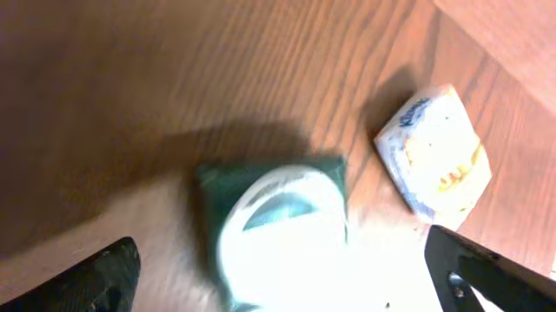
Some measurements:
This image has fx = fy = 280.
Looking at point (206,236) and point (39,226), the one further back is point (206,236).
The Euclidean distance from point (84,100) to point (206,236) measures 74 mm.
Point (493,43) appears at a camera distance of 209 mm.
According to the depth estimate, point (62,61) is 102 mm from the camera.
